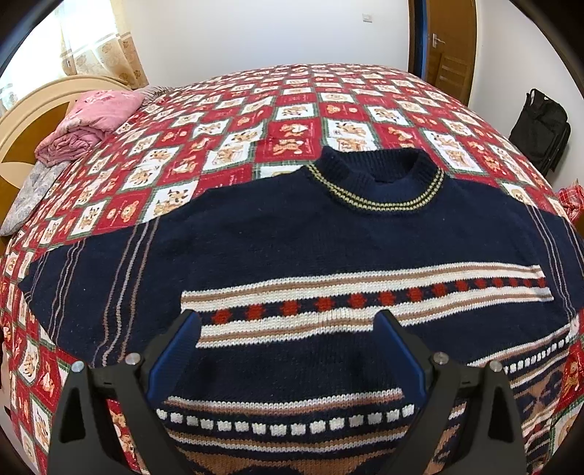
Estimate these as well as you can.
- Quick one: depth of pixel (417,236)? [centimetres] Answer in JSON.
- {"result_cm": 18.4}
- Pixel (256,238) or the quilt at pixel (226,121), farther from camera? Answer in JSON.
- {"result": "quilt at pixel (226,121)"}
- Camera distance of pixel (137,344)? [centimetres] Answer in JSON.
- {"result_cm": 14.6}
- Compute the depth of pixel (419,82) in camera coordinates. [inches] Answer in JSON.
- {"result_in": 23.9}
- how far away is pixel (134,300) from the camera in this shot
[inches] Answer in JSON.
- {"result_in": 7.0}
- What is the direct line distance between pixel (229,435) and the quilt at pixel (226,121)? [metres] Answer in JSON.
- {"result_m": 0.543}
